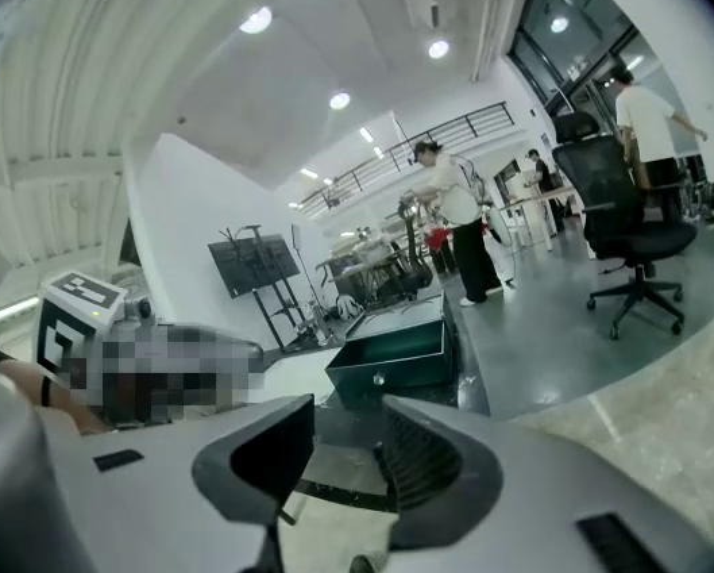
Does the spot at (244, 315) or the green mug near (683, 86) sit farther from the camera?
not in this picture
Is the small knob near (379, 380) further away from the camera than the spot at (263, 207)? Answer yes or no.
no
